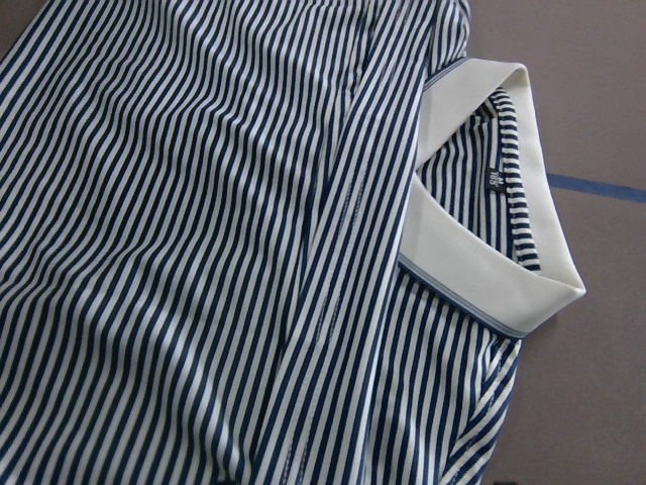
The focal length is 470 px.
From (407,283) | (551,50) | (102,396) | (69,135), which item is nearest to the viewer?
(102,396)

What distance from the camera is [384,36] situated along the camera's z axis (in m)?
0.326

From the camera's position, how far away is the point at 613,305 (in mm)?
261

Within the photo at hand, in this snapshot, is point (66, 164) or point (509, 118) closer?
point (66, 164)

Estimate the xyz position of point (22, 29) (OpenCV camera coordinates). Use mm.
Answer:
(-205, -143, 315)

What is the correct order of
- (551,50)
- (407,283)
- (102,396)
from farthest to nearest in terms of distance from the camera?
(551,50), (407,283), (102,396)

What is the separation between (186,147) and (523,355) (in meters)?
0.222

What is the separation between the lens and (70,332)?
8.75 inches

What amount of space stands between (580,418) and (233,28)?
1.027 feet

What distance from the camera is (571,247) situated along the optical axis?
276 mm

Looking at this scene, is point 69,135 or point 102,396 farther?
point 69,135

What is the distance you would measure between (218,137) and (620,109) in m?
0.277

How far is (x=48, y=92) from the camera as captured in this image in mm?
290

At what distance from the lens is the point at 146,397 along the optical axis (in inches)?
8.46

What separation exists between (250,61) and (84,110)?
0.356 feet

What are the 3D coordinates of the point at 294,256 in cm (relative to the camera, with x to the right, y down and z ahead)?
(-1.6, 0.8, 25.2)

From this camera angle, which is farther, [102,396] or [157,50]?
[157,50]

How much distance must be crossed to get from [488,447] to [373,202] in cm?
13.7

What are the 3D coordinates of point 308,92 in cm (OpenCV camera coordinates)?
(-1.0, -9.6, 30.1)

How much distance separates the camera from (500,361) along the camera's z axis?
237 millimetres

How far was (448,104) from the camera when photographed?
0.979ft

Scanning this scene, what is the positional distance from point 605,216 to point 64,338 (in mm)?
309

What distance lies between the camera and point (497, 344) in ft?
0.789
